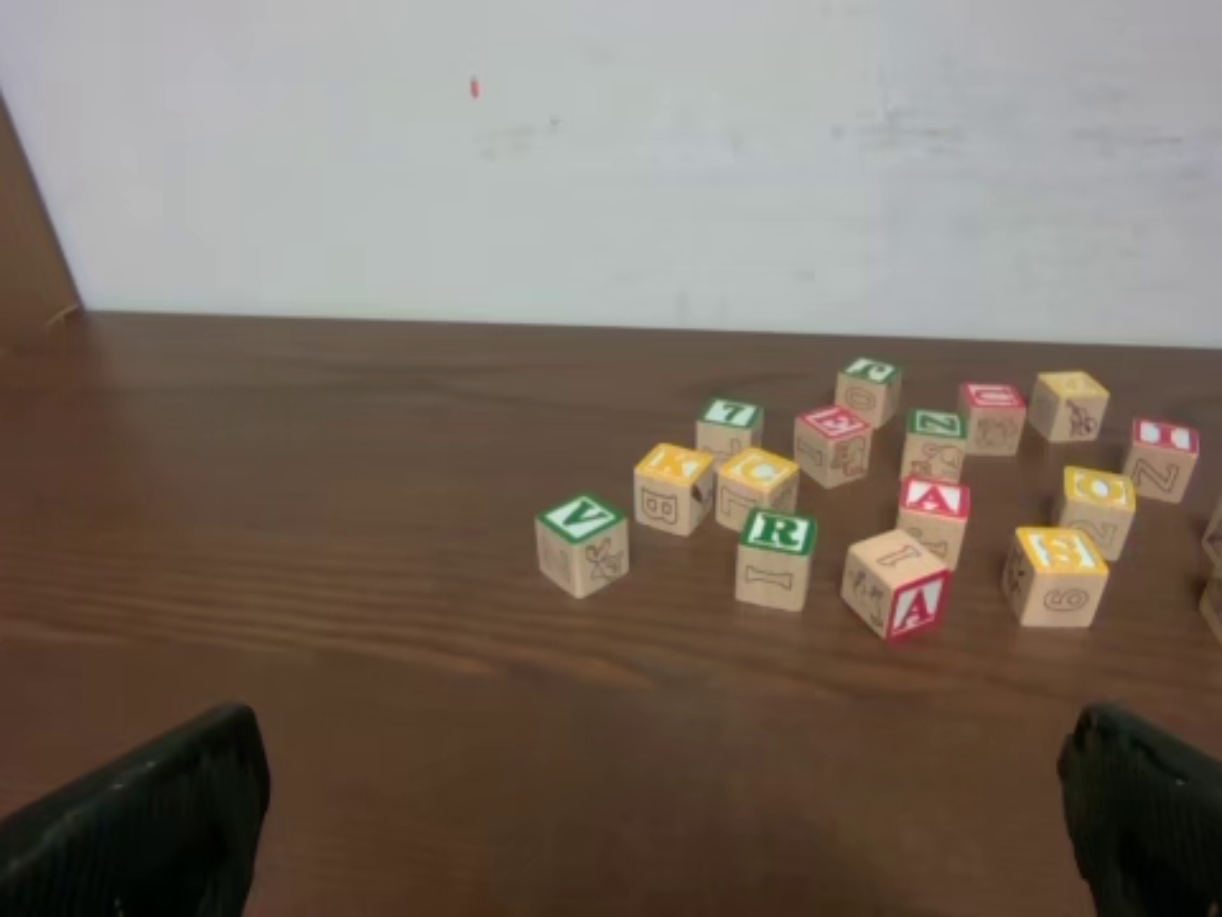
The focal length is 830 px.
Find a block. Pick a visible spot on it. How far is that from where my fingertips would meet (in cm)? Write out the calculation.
Where the fingertips would meet: at (650, 752), depth: about 9.5 cm
Block: at (581, 526), depth: about 36.0 cm
Ahead = object depth - fingertip depth = 36.0 - 9.5 = 26.5 cm
Right of the fingertips: about -3.2 cm
Down from the fingertips: about -0.5 cm
Distance = sqrt(ahead^2 + right^2 + down^2) = sqrt(26.5^2 + (-3.2)^2 + (-0.5)^2) = 26.7 cm
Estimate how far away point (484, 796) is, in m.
0.280
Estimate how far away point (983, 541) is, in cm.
39.9
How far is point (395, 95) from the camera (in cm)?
57.2
